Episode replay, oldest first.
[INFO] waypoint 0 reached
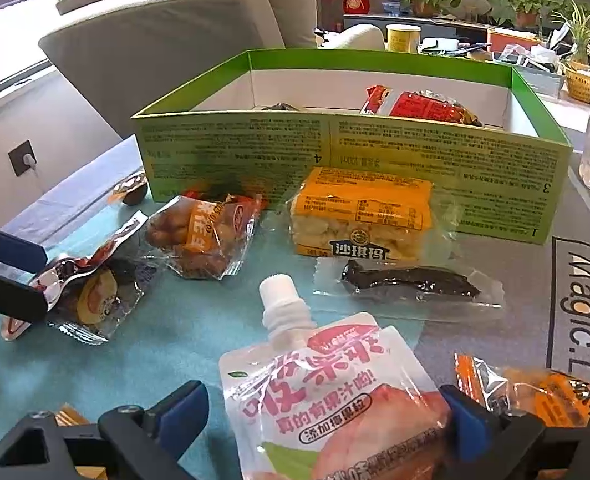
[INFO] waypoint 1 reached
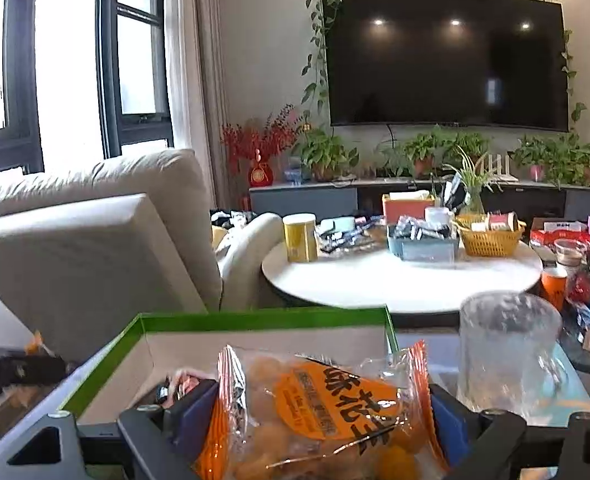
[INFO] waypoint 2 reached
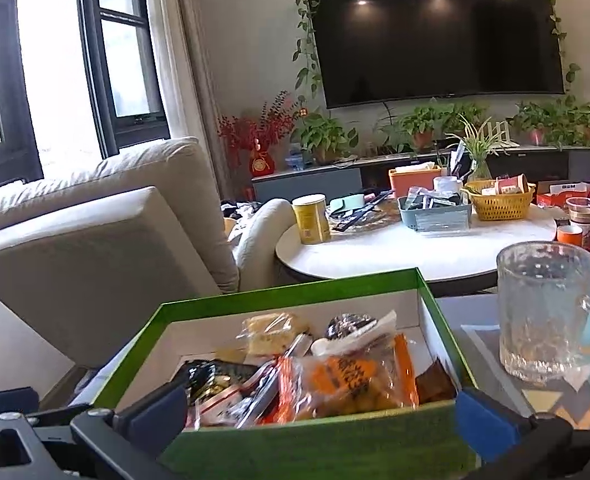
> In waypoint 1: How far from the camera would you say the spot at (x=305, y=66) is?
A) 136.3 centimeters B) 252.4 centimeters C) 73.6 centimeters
B) 252.4 centimeters
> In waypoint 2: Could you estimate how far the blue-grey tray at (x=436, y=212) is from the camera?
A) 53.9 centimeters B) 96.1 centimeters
B) 96.1 centimeters
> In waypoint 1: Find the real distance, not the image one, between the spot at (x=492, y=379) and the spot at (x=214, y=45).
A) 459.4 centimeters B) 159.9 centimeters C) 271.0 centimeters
C) 271.0 centimeters
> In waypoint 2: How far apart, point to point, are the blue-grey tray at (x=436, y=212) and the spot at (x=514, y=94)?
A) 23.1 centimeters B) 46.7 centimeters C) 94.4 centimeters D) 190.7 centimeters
D) 190.7 centimeters
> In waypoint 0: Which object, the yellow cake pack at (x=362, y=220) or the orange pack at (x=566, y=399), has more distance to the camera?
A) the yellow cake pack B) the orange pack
A) the yellow cake pack
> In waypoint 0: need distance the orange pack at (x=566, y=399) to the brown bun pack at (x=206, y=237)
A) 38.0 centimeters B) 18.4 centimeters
B) 18.4 centimeters
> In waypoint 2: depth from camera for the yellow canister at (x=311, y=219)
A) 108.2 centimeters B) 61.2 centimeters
A) 108.2 centimeters
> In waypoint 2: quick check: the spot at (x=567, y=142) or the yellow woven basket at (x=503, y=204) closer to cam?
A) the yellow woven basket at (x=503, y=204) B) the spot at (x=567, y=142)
A) the yellow woven basket at (x=503, y=204)
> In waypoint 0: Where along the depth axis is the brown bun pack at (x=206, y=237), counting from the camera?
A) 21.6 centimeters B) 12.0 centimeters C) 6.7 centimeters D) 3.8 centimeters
A) 21.6 centimeters
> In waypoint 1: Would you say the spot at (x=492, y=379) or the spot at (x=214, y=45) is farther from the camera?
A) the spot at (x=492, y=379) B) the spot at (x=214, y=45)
B) the spot at (x=214, y=45)
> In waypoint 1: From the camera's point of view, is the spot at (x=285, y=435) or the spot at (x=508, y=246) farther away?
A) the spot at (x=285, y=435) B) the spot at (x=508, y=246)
B) the spot at (x=508, y=246)
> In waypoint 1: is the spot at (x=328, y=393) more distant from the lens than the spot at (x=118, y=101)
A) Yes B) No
B) No
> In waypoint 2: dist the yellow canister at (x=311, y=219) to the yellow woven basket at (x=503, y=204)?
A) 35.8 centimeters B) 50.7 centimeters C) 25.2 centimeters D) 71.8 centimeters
B) 50.7 centimeters
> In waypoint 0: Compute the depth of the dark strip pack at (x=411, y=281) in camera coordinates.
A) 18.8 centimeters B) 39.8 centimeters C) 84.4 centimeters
A) 18.8 centimeters
